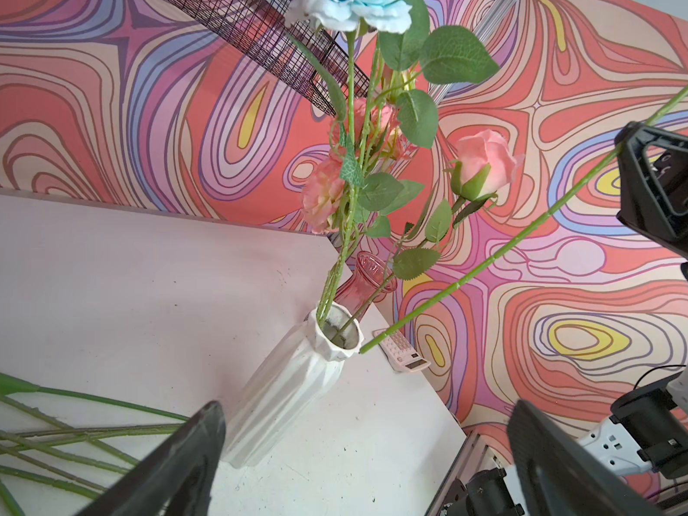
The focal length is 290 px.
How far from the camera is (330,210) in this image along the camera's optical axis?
263 mm

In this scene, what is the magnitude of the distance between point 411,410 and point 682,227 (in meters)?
0.610

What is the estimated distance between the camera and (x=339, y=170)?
0.834 feet

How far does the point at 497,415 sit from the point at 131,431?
2.578 ft

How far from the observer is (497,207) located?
29.76 inches

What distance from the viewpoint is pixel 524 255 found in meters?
0.712

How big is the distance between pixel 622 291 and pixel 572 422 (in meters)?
0.307

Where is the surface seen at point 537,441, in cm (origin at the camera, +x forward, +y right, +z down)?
(7.3, 5.1, 4.5)

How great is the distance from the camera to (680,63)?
0.540 metres

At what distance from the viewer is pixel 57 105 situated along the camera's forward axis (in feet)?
1.558

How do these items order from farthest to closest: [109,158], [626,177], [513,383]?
[513,383] > [109,158] > [626,177]

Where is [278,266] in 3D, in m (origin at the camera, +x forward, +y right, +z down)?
(0.763, -0.163, 0.019)

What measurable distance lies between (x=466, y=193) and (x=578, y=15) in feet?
2.575

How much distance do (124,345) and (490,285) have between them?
77.5 centimetres

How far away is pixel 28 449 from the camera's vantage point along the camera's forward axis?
12.32 inches

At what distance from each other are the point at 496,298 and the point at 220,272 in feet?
2.224

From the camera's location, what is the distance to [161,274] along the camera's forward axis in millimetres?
540

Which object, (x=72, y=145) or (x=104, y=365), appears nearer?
(x=104, y=365)

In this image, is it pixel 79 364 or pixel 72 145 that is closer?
pixel 79 364

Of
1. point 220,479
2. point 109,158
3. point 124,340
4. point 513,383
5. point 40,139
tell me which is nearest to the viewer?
point 220,479

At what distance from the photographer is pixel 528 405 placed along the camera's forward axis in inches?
3.26

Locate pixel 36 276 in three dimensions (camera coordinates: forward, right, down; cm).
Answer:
(42.5, -40.9, 2.3)
